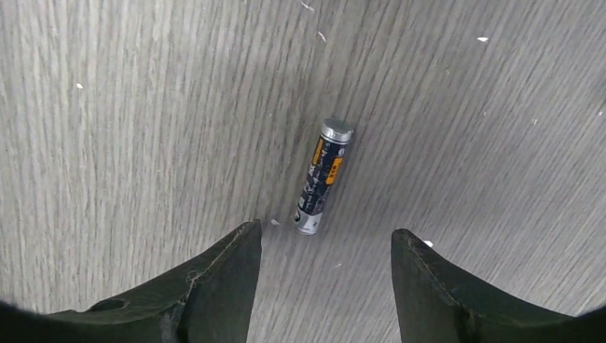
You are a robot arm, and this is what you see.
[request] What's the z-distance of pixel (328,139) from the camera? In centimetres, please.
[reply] 13.0 cm
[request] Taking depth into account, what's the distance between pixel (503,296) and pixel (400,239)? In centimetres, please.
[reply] 4.7 cm
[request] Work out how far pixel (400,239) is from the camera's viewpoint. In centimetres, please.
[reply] 12.3 cm
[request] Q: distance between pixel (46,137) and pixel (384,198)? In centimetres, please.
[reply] 11.7 cm
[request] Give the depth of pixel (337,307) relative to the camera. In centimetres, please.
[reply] 17.7 cm
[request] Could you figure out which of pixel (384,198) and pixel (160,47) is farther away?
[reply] pixel (384,198)
